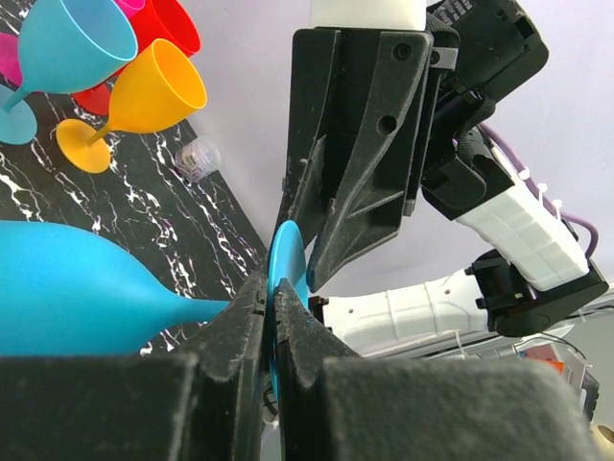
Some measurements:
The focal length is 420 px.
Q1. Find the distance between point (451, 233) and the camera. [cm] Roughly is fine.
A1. 78

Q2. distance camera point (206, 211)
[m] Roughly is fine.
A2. 0.68

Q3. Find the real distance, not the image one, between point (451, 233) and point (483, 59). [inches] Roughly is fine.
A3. 22

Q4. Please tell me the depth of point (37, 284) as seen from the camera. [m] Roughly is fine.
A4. 0.15

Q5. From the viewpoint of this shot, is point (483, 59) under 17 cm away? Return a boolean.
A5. false

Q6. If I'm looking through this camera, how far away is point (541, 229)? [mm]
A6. 394

